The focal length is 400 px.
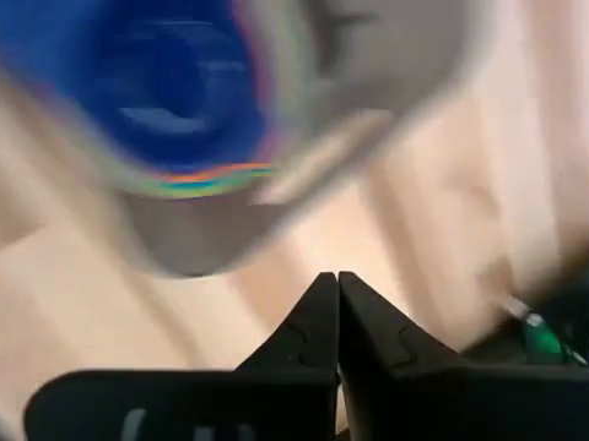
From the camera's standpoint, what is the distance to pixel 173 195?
0.20 meters

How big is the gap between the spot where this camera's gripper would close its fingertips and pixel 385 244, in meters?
0.15

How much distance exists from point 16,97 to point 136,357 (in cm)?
14.1

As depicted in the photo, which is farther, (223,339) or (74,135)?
(223,339)

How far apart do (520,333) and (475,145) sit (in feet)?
0.52

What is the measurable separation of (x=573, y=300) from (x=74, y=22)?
357mm

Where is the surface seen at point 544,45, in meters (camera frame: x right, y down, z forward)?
(0.152, -0.107, 0.241)

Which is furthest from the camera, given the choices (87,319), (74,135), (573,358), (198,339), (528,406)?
(573,358)

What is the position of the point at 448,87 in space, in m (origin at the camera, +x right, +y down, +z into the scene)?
(0.089, -0.077, 0.229)

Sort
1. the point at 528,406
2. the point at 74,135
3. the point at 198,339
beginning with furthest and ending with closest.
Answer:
1. the point at 198,339
2. the point at 74,135
3. the point at 528,406

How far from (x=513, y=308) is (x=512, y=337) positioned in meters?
0.02

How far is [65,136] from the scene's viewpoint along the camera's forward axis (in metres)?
0.17

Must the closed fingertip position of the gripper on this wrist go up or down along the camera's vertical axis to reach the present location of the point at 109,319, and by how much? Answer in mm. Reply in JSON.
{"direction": "down", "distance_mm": 33}

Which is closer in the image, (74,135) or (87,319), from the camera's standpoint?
(74,135)

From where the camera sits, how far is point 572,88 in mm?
259

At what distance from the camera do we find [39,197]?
0.585 feet

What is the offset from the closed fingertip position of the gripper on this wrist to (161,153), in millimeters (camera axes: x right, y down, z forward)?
(-74, -51, 80)

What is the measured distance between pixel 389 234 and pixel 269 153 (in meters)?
0.09

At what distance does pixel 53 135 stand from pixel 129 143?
3.1 centimetres

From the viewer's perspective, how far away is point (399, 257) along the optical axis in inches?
10.10

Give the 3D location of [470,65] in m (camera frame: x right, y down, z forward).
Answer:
(0.102, -0.090, 0.229)

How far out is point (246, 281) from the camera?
0.23m

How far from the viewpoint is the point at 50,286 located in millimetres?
192

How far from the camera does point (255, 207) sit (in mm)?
214

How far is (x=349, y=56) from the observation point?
204mm

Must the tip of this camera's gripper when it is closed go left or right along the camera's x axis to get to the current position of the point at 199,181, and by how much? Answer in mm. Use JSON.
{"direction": "left", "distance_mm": 58}
